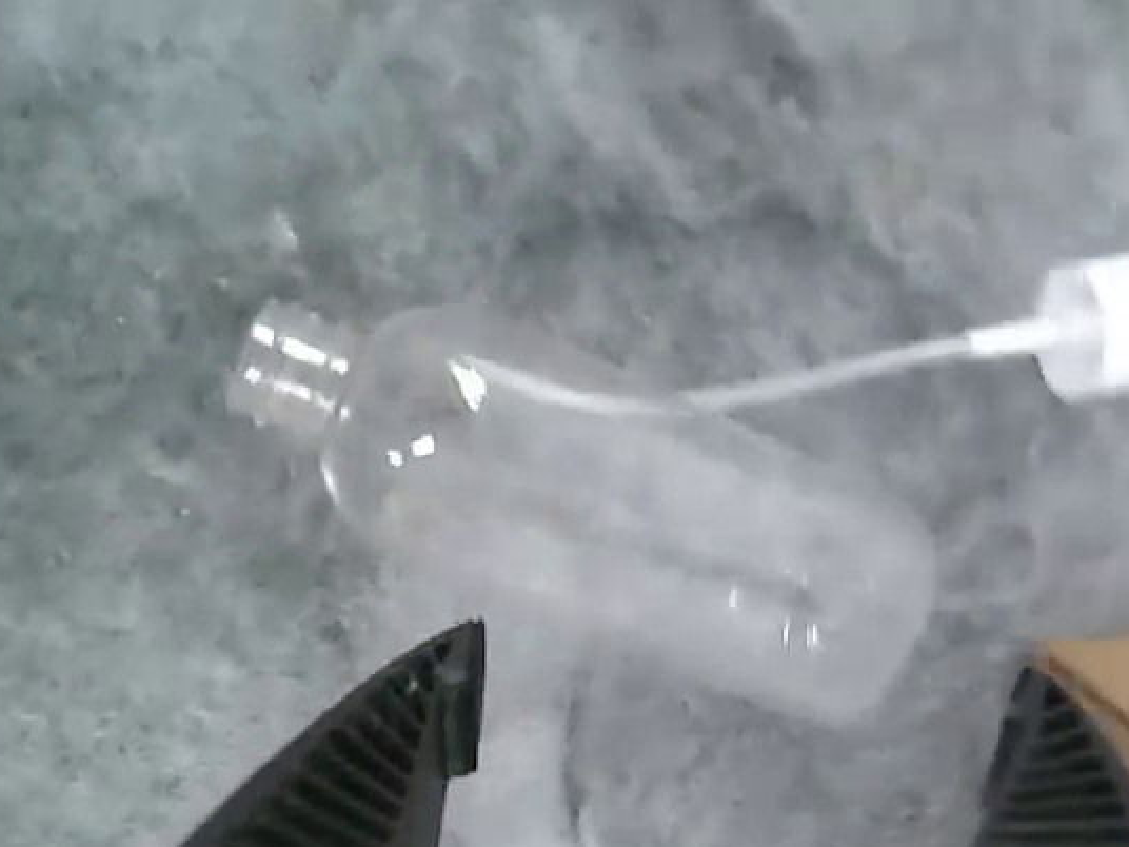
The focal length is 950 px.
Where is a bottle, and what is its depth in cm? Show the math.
Pixel: (683, 538)
Endpoints: (245, 345), (907, 655)
Size in the image = √((907 − 245)² + (655 − 345)²) = 731 px
Physical size ≈ 13.8 cm
Depth = focal length × physical size / size in the image = 950 × 13.8 / 731 = 17.9 cm
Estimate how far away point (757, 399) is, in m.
0.172
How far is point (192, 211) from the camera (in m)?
0.152
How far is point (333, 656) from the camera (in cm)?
17.7
